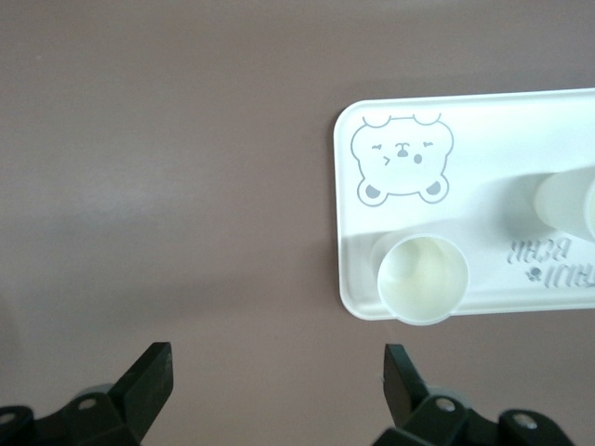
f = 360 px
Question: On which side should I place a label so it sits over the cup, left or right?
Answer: right

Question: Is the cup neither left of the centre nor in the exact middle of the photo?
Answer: yes

